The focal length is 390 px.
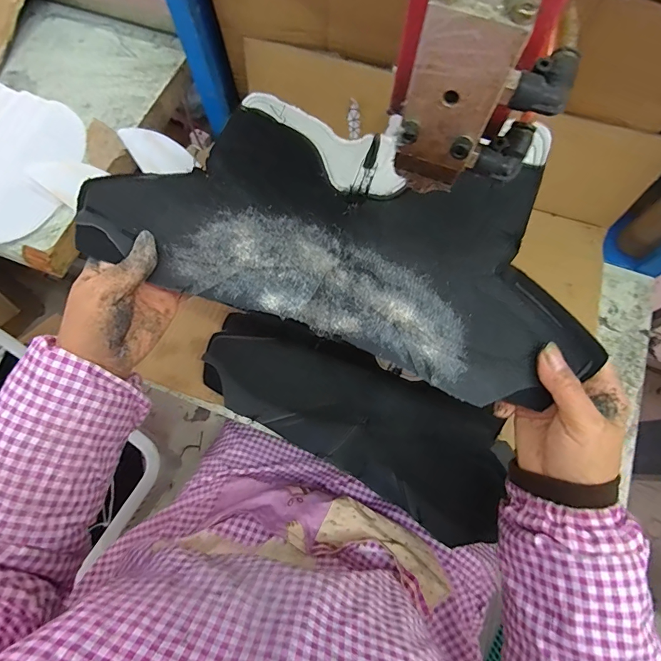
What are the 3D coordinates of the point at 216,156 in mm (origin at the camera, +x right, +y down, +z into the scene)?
(-94, -143, 318)

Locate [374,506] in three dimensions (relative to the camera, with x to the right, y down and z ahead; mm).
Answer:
(61, 244, 536)

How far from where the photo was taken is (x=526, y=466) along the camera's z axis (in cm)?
29.9

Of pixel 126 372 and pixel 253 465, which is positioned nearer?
pixel 126 372

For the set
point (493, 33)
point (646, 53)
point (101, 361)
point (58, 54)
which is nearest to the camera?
point (493, 33)

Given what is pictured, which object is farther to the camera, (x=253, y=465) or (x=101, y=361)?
(x=253, y=465)

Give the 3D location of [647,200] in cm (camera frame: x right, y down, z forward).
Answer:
(42.0, -17.2, 51.3)

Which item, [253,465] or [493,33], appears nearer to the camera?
[493,33]

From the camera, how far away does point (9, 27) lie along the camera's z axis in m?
0.57

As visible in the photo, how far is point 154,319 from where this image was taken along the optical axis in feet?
1.08

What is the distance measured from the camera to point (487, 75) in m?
0.14

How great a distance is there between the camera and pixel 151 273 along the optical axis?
295 millimetres

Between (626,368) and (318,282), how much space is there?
1.419 ft

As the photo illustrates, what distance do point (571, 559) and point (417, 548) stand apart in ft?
0.74

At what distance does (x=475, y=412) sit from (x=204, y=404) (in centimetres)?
31.4

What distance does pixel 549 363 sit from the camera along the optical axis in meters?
0.27

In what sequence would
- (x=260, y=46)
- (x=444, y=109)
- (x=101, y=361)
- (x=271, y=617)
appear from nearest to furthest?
(x=444, y=109) < (x=271, y=617) < (x=101, y=361) < (x=260, y=46)

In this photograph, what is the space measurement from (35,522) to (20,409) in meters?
0.09

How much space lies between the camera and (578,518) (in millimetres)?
262

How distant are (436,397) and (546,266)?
0.25m

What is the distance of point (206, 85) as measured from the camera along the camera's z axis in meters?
0.50

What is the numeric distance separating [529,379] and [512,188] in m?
0.14

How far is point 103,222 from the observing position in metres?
0.29
